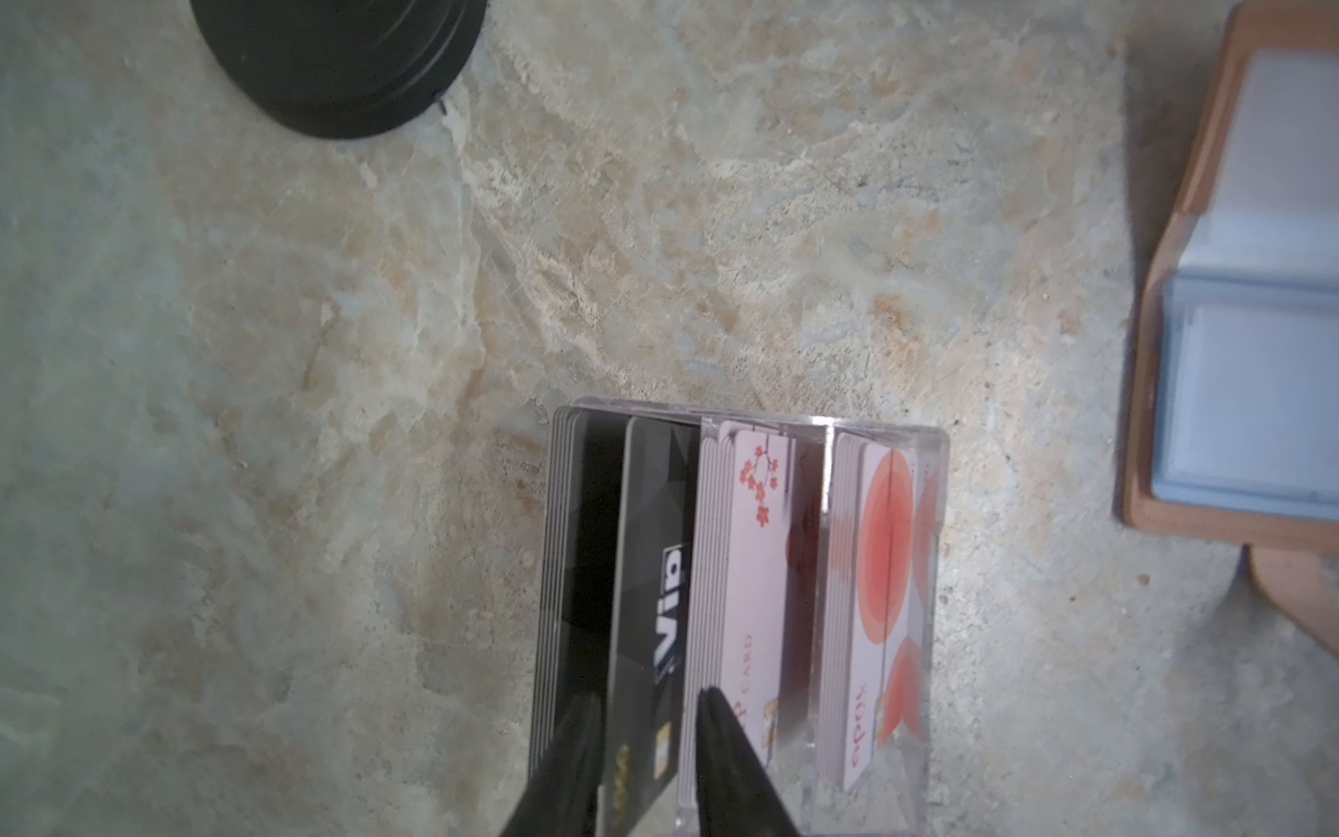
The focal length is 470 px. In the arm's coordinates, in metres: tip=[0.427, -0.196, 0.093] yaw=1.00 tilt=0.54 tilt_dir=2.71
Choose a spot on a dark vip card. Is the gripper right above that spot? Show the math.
Dark vip card: at (653, 566)
Spot straight below the gripper: (652, 686)
Gap right in the image: about 0.000 m
Gap up in the image: about 0.025 m
Image right, in the arm's axes = (cos(yaw), sin(yaw)) = (cos(1.00), sin(1.00)) = (0.540, 0.841)
Image up, in the arm's axes = (-sin(yaw), cos(yaw)) = (-0.841, 0.540)
Move = gap right * image right + gap up * image up = 0.000 * (0.540, 0.841) + 0.025 * (-0.841, 0.540) = (-0.021, 0.014) m
Target = tip + move = (0.427, -0.196) + (-0.021, 0.014) = (0.406, -0.182) m
Distance to move = sqrt((-0.021)^2 + 0.014^2) = 0.025 m
Lined up (within 0.02 m)? 0.025 >= 0.02, so no
